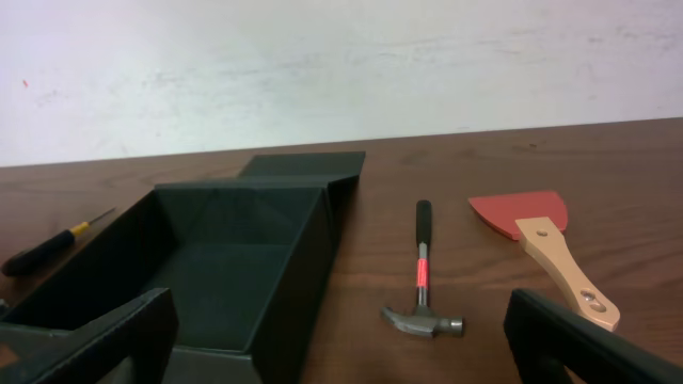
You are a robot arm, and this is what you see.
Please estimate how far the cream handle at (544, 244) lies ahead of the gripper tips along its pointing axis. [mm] Approx. 196 mm
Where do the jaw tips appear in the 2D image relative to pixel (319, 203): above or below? Below
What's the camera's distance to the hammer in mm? Approx. 268 mm
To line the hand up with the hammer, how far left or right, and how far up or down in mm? 65 mm right, 135 mm down
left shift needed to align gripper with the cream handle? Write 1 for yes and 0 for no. 0
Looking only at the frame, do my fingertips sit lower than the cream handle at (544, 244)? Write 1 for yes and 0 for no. 1
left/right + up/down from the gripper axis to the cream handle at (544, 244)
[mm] 188 mm right, 105 mm down
